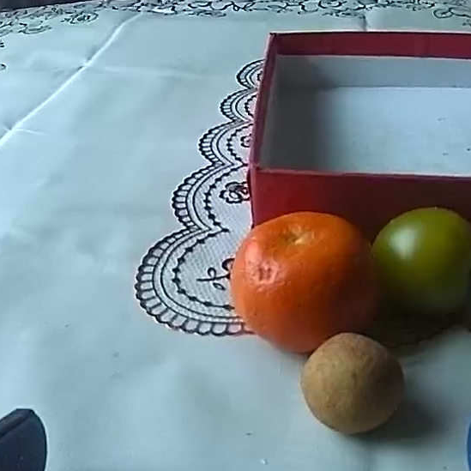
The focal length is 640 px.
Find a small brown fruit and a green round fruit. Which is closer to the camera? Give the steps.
Small brown fruit: pixel (351, 377), depth ≈ 15.7 cm
Green round fruit: pixel (427, 253), depth ≈ 18.9 cm
Depths: 15.7 < 18.9
Answer: small brown fruit
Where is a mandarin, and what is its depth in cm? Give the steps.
Location: (303, 276)
Edges: (235, 308), (371, 251)
Span in pixels = √((371 − 235)² + (308 − 251)²) = 147 px
Real span ≈ 4.3 cm
Depth = focal length × real span / span in pixels = 640 × 4.3 / 147 = 18.7 cm
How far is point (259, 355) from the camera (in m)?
0.193
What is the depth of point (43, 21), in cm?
55.6
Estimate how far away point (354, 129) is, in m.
0.316
